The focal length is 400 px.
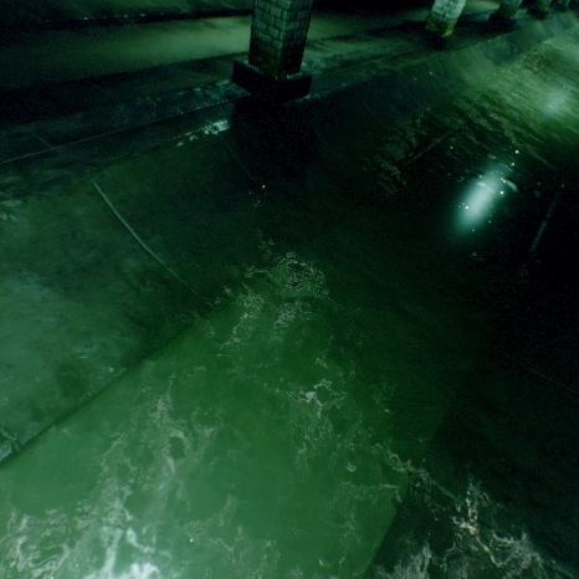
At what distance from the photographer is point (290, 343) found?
2.87 meters

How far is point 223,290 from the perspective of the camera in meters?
2.91

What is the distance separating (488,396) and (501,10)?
12092mm

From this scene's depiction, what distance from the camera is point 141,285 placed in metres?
2.78

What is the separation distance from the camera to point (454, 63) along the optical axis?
289 inches

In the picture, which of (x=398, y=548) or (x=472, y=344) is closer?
(x=398, y=548)

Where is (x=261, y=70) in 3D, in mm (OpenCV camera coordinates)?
(-292, -2395, 4255)

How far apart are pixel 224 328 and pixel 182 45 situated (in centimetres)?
538

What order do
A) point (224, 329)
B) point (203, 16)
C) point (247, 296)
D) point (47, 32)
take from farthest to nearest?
point (203, 16) > point (47, 32) > point (247, 296) > point (224, 329)

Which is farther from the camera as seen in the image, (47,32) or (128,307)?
(47,32)

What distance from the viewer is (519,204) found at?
487 cm

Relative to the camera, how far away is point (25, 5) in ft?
18.2

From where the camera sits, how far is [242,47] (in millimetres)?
6612

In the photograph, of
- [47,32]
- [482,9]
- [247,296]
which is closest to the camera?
[247,296]

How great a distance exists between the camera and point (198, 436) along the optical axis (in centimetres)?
235

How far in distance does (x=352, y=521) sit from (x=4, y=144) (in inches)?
134

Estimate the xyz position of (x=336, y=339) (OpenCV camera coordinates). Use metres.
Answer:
(0.36, 0.37, 2.96)

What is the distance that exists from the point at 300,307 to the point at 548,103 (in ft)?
28.3

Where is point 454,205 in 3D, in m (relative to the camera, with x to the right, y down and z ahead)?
(1.96, -1.00, 4.54)

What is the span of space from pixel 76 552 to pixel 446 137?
234 inches

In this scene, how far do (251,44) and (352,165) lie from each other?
1.67m

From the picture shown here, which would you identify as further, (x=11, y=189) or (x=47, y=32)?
(x=47, y=32)

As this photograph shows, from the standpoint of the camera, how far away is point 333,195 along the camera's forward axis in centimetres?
396
